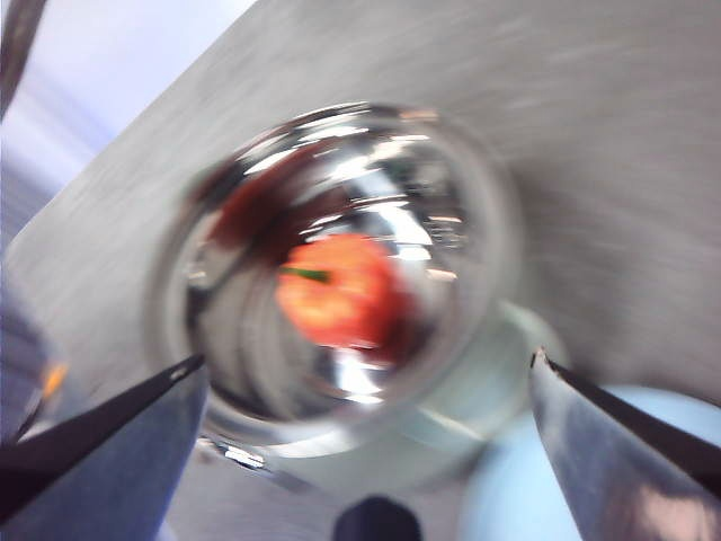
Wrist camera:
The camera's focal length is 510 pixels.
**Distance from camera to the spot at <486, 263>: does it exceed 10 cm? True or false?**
True

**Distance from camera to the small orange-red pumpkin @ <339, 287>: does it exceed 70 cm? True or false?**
False

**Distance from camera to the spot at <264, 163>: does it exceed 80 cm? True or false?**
False

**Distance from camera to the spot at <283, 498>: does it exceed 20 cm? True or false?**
True

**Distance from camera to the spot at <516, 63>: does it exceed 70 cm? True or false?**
False

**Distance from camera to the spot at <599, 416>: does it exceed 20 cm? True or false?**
False

